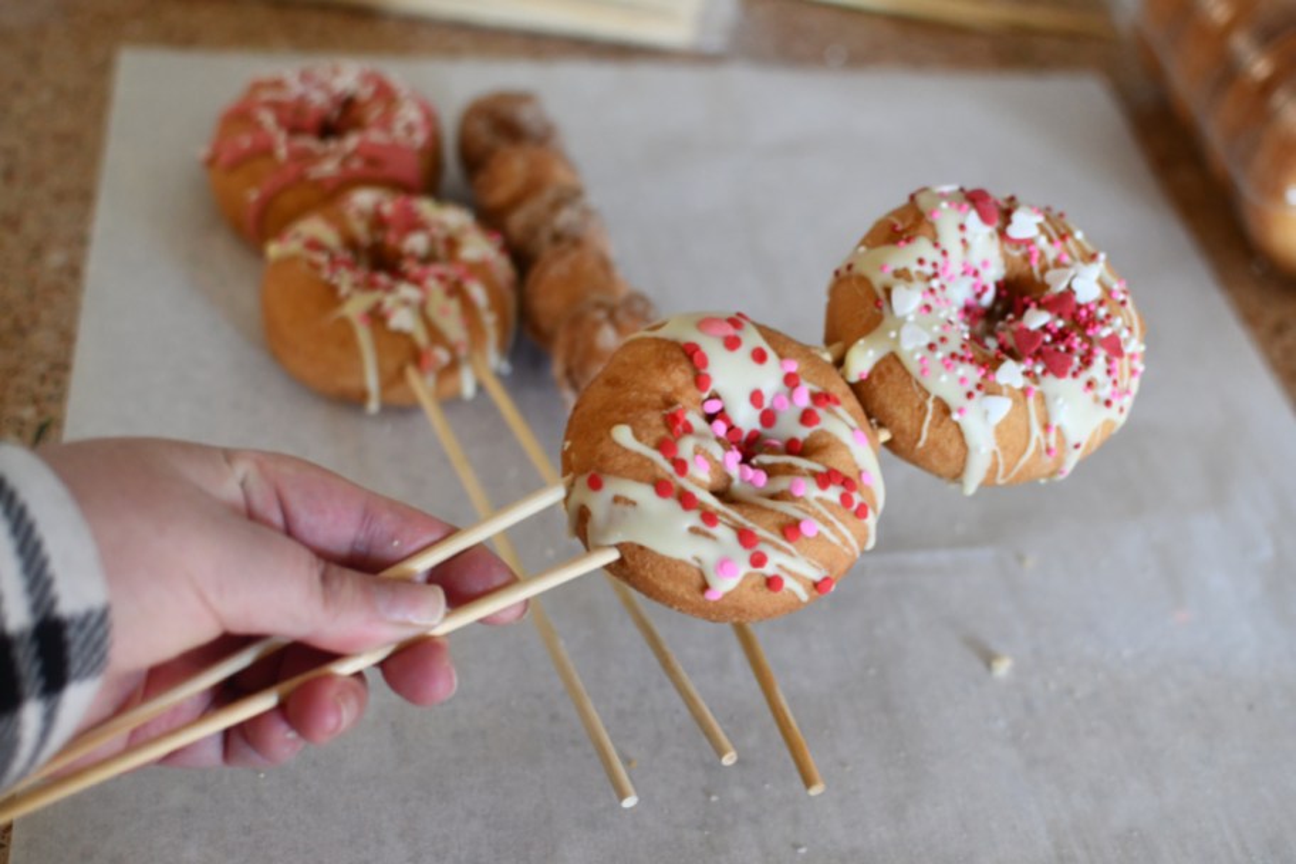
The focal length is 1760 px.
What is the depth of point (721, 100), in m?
0.745
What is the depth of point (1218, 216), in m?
0.732
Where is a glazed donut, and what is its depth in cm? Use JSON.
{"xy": [722, 468], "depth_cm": 44.8}
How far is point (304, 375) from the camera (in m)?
0.579
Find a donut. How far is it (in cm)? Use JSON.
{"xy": [986, 337], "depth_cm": 50.3}
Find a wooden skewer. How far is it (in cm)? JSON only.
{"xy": [273, 644], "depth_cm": 44.3}
